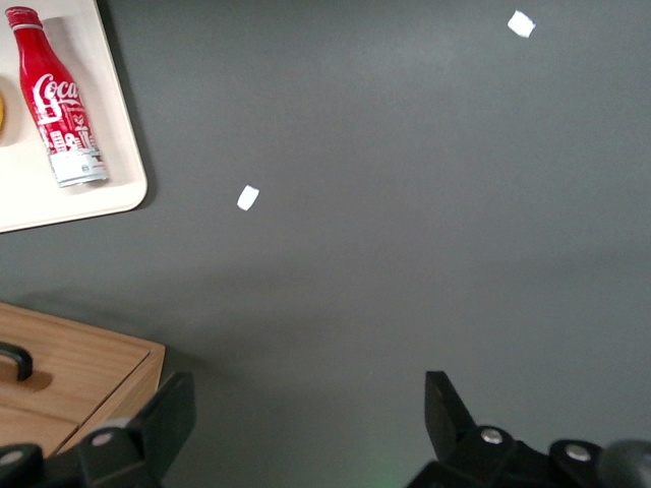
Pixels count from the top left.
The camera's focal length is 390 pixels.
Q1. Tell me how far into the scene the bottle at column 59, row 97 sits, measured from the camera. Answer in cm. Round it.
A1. Somewhere near 42 cm.

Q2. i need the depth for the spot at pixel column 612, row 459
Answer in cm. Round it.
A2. That's 10 cm.

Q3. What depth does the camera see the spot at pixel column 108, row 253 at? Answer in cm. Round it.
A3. About 50 cm from the camera.

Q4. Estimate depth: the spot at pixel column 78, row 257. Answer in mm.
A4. Around 503 mm.

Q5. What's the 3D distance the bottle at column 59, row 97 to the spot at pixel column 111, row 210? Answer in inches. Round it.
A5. Somewhere around 5 in.

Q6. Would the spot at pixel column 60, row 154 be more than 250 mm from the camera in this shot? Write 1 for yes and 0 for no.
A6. 1

